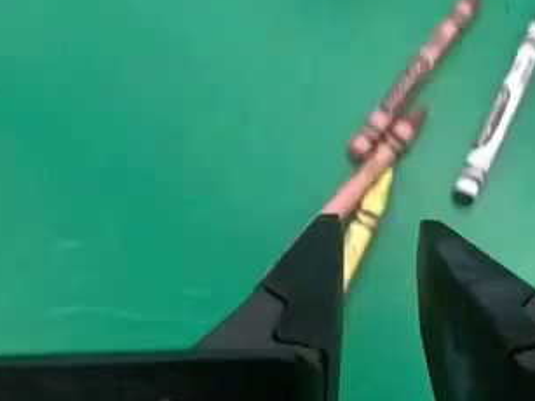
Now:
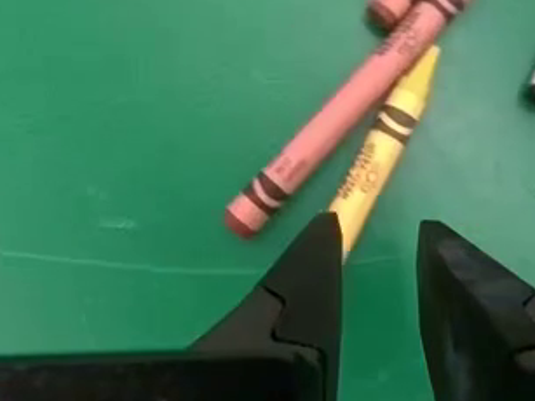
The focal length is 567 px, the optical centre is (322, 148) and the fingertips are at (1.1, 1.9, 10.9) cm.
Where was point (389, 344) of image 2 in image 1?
[371, 369]
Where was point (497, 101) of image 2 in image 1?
[432, 203]
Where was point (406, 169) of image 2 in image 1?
[374, 252]
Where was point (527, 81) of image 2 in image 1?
[451, 187]
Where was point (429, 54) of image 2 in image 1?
[386, 174]
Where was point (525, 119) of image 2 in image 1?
[452, 212]
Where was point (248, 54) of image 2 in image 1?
[273, 182]
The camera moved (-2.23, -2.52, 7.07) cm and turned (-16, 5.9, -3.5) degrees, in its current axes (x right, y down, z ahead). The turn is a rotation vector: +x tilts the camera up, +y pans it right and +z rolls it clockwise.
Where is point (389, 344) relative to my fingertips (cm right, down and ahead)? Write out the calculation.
In image 1: (371, 369)
Lens distortion: small
Corrected for the turn = (371, 369) rotated by (16, -5.9, 3.5) degrees = (303, 201)
Parallax in y = 201 - 344 = -143 px
Pixels from centre = 201 - 148 = 53 px
Depth = (focal length * move down - pixels from centre * move ahead) / parallax = (567 * (-2.52) - 53 * 7.07) / (-143) = (-1428.84 - 374.71) / (-143) = -1803.55 / (-143) = 12.6 cm
Right of the camera = (x - centre x) * depth / focal length = (389 - 322) * 12.6 / 567 = 1.5 cm
Down from the camera = (y - centre y) * depth / focal length = (344 - 148) * 12.6 / 567 = 4.4 cm
Offset = (right, down, depth) - fingertips = (1.5, 4.4, 12.6) - (1.1, 1.9, 10.9) = (0.4, 2.5, 1.7) cm
If I closed now, would that point be between the fingertips? no
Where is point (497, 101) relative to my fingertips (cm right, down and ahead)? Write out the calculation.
In image 1: (432, 203)
Lens distortion: small
Corrected for the turn = (432, 203) rotated by (16, -5.9, 3.5) degrees = (374, 49)
Parallax in x = 374 - 497 = -123 px
Pixels from centre = 374 - 322 = 52 px
Depth = (focal length * move right - pixels from centre * move ahead) / parallax = (567 * (-2.23) - 52 * 7.07) / (-123) = (-1264.41 - 367.64) / (-123) = -1632.05 / (-123) = 13.3 cm
Right of the camera = (x - centre x) * depth / focal length = (497 - 322) * 13.3 / 567 = 4.1 cm
Down from the camera = (y - centre y) * depth / focal length = (101 - 148) * 13.3 / 567 = -1.1 cm
Offset = (right, down, depth) - fingertips = (4.1, -1.1, 13.3) - (1.1, 1.9, 10.9) = (3.0, -3.0, 2.4) cm
If I closed now, would that point be between the fingertips? no
